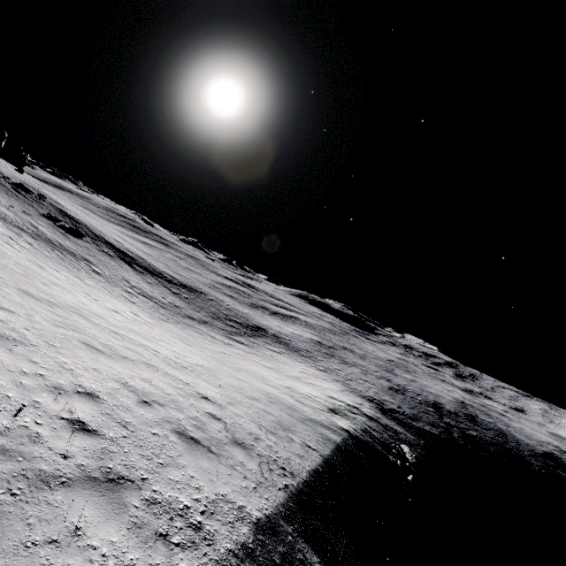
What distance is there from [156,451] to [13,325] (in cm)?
464

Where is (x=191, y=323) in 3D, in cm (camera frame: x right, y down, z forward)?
(-985, 433, 3045)

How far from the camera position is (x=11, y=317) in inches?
274

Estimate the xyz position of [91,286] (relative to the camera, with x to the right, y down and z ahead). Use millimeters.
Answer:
(-14081, 293, 20812)

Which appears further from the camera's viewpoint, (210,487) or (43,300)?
(43,300)

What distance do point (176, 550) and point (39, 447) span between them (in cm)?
222

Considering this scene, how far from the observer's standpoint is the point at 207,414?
8.07m

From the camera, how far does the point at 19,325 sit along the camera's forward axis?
6738 millimetres

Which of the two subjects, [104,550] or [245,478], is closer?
[104,550]

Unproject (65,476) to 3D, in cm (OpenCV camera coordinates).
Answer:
(-274, 244, 358)

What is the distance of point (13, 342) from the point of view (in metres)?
5.77

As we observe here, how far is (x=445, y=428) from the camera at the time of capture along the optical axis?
3919 centimetres

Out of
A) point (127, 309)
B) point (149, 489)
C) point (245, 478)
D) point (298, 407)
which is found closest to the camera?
point (149, 489)

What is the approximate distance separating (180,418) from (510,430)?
67432mm

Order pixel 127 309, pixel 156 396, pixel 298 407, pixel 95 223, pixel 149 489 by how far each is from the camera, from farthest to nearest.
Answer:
1. pixel 95 223
2. pixel 127 309
3. pixel 298 407
4. pixel 156 396
5. pixel 149 489

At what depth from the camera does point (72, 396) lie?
5117 mm

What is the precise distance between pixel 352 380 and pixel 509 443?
96.6 feet

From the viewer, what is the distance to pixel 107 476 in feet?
13.0

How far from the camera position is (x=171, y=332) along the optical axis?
21188 mm

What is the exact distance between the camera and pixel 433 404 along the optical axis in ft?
157

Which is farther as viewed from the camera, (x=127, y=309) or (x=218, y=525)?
(x=127, y=309)

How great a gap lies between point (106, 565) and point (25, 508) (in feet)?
3.38

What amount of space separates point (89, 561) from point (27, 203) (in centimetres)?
4070
